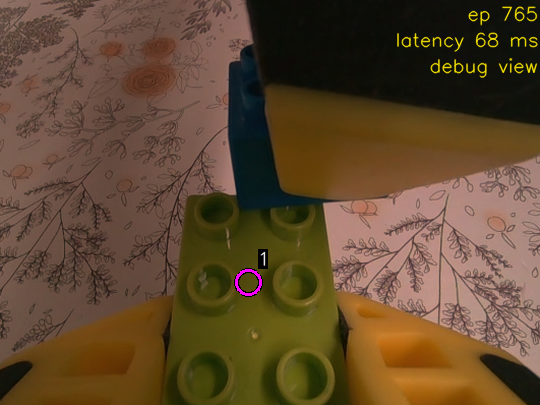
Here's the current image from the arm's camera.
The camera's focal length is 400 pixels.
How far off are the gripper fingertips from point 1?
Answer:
2.0 cm.
